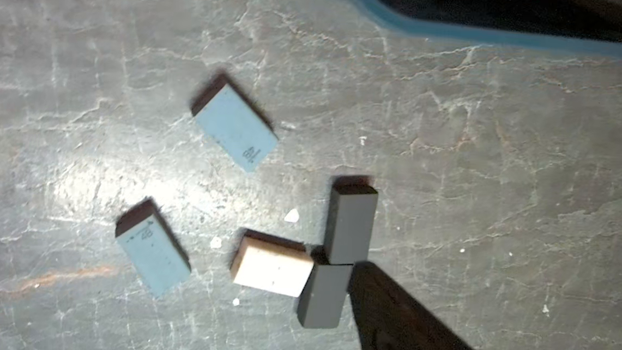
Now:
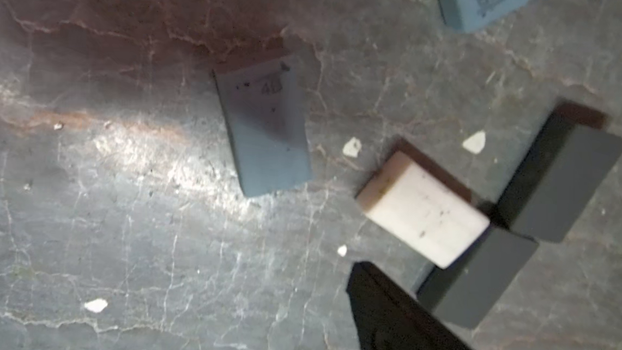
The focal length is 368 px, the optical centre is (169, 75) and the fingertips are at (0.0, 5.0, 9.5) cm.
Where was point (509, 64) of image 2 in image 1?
[291, 169]
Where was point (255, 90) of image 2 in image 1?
[138, 239]
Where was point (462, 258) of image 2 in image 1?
[306, 288]
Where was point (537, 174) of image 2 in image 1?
[332, 226]
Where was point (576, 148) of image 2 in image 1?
[346, 205]
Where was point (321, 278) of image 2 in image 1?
[229, 322]
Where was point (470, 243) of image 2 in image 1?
[307, 278]
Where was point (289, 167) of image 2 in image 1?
[175, 271]
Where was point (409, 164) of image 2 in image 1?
[248, 246]
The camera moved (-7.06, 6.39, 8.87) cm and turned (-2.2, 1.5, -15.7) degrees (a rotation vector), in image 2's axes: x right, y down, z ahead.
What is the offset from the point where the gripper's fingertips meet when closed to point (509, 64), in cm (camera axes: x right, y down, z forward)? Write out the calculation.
Match in image 1: (291, 169)
Lens distortion: small
With the camera's turn undone = (291, 169) rotated by (2.2, -1.5, 15.7) degrees = (252, 181)
Shift in x = 252 - 509 = -257 px
Pixels from centre = 252 - 169 = 83 px
Depth = (focal length · move right - pixels from centre · move ahead) / shift = (368 · (-7.06) - 83 · 8.87) / (-257) = (-2598.08 - 736.21) / (-257) = -3334.29 / (-257) = 13.0 cm
Right of the camera = (x - centre x) · depth / focal length = (509 - 169) · 13.0 / 368 = 12.0 cm
Down from the camera = (y - centre y) · depth / focal length = (64 - 75) · 13.0 / 368 = -0.4 cm
From the fingertips = (right, down, depth) - fingertips = (12.0, -0.4, 13.0) - (0.0, 5.0, 9.5) = (12.0, -5.4, 3.5) cm
If I closed now, would that point be between the fingertips? no
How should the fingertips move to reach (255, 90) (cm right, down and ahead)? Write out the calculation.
Match in image 1: (138, 239)
Lens distortion: small
With the camera's turn undone = (138, 239) rotated by (2.2, -1.5, 15.7) degrees = (88, 208)
Shift in x = 88 - 255 = -167 px
Pixels from centre = 88 - 169 = -81 px
Depth = (focal length · move right - pixels from centre · move ahead) / shift = (368 · (-7.06) - (-81) · 8.87) / (-167) = (-2598.08 - (-718.47)) / (-167) = -1879.61 / (-167) = 11.3 cm
Right of the camera = (x - centre x) · depth / focal length = (255 - 169) · 11.3 / 368 = 2.6 cm
Down from the camera = (y - centre y) · depth / focal length = (90 - 75) · 11.3 / 368 = 0.5 cm
From the fingertips = (right, down, depth) - fingertips = (2.6, 0.5, 11.3) - (0.0, 5.0, 9.5) = (2.6, -4.5, 1.8) cm
If I closed now, would that point be between the fingertips? no
